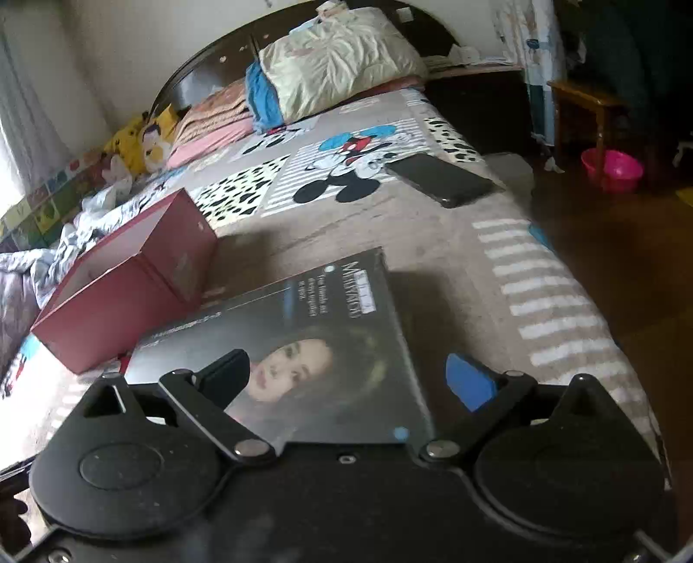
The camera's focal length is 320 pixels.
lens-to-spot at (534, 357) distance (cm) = 18.4
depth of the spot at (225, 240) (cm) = 46.6
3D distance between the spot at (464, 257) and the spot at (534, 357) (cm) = 11.8
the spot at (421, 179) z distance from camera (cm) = 39.7
